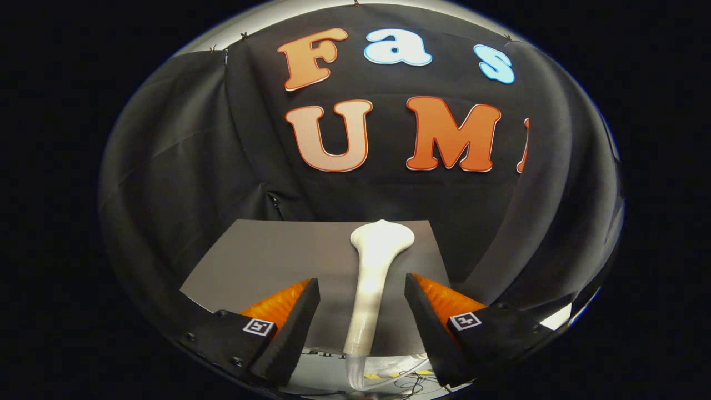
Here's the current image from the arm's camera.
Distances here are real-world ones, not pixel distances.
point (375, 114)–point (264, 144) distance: 23.2 in
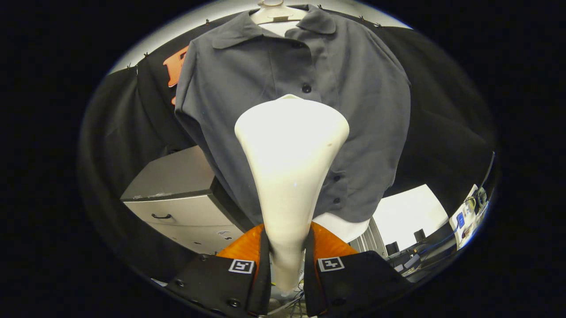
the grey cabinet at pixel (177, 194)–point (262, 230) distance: 11.3 in
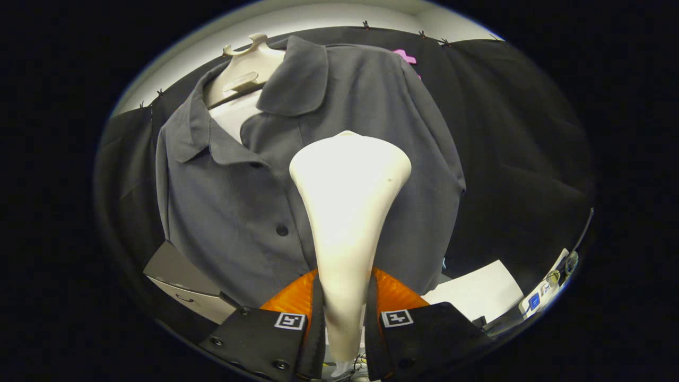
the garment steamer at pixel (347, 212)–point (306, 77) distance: 7.4 in
